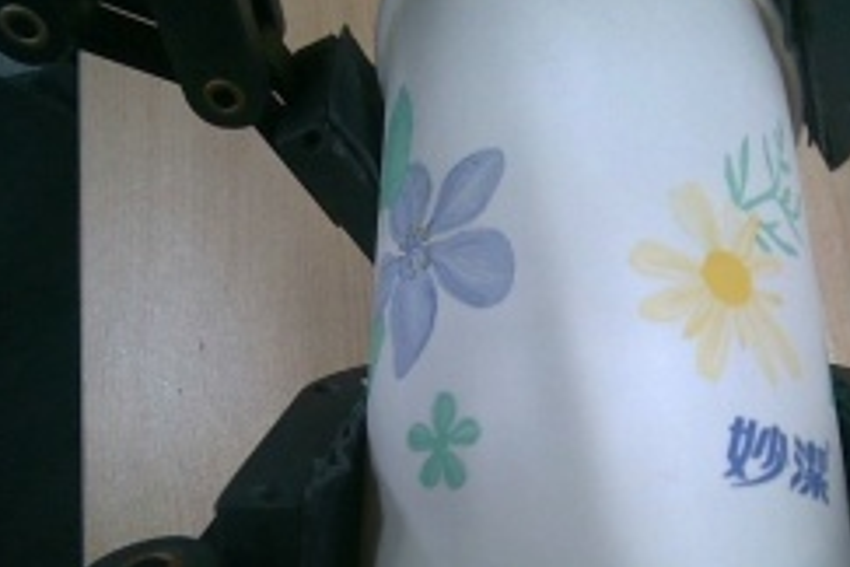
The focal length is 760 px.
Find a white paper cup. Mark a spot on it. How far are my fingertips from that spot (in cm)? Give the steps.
Where the fingertips would meet: at (590, 418), depth ≈ 11.2 cm
White paper cup: at (617, 558), depth ≈ 6.2 cm
Forward = object depth - fingertip depth = 6.2 - 11.2 = -5.0 cm
Right of the fingertips ≈ -0.2 cm
Down from the fingertips ≈ 0.9 cm
Distance = √(forward² + right² + down²) = √((-5.0)² + (-0.2)² + 0.9²) = 5.1 cm
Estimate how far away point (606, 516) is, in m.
0.063
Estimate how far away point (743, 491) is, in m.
0.066
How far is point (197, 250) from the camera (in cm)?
18.7
